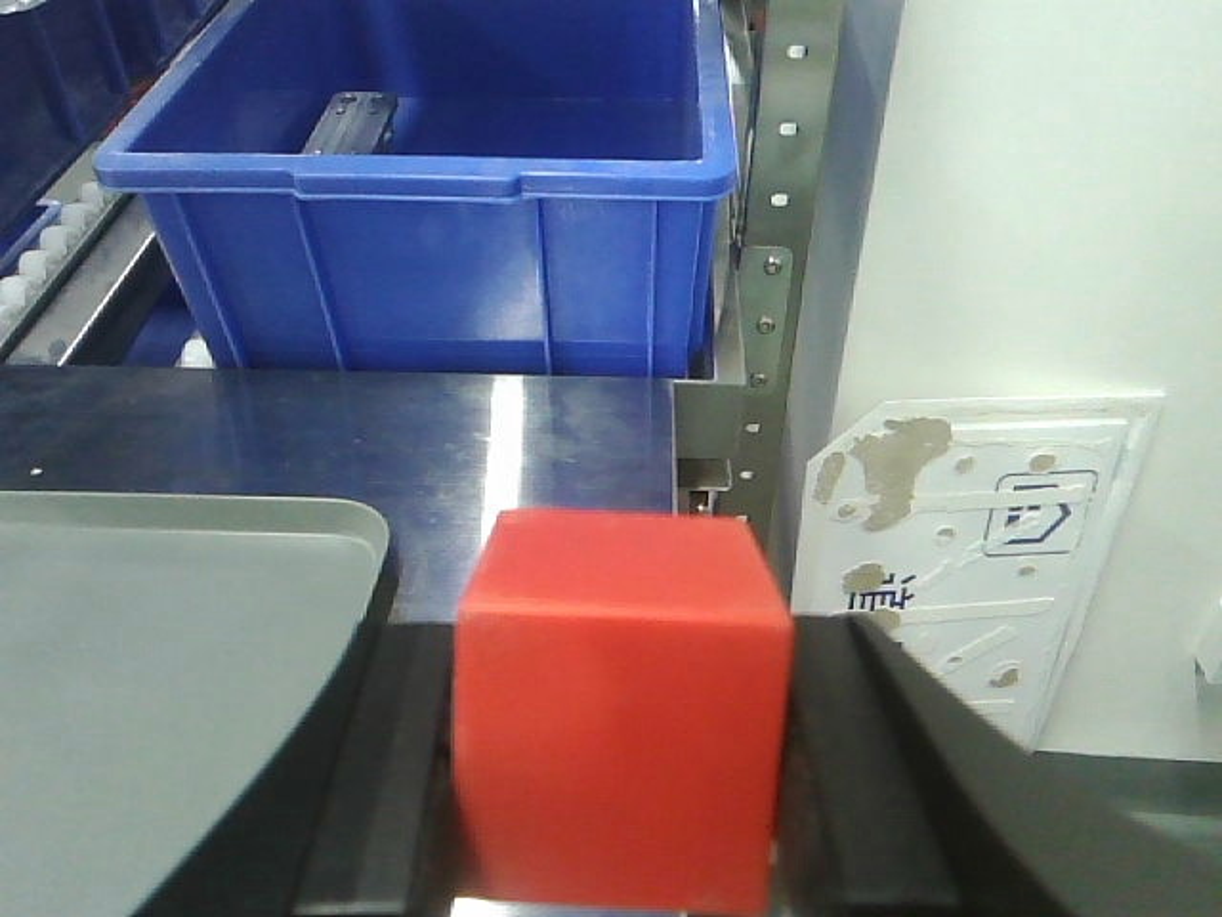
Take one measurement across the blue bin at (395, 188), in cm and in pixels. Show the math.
Real size ≈ 33.4 cm
Edges: (119, 188), (730, 188)
Apparent size = 730 − 119 = 611 px
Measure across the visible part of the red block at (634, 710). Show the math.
Real size ≈ 2.9 cm
Edges: (454, 699), (784, 720)
Apparent size = √((784 − 454)² + (720 − 699)²) = 331 px
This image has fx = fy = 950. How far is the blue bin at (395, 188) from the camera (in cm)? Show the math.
Distance from the camera = focal length × real size / apparent size = 950 × 33.4 / 611 = 51.9 cm
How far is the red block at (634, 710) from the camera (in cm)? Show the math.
Distance from the camera = focal length × real size / apparent size = 950 × 2.9 / 331 = 8.3 cm
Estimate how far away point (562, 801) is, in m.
0.09
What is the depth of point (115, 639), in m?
0.41
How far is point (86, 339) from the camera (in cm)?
63.5
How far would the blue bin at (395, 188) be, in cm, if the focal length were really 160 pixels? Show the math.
Distance from the camera = focal length × real size / apparent size = 160 × 33.4 / 611 = 8.7 cm
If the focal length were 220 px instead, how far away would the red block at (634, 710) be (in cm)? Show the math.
Distance from the camera = focal length × real size / apparent size = 220 × 2.9 / 331 = 1.9 cm
